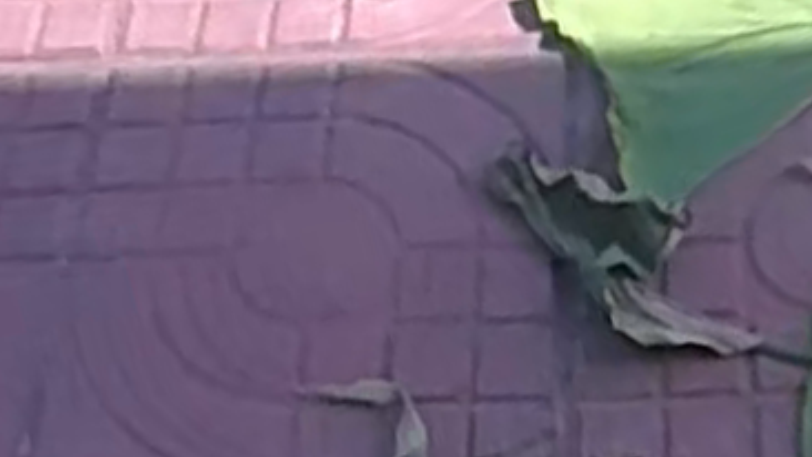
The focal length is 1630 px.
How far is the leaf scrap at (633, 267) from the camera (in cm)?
96.0
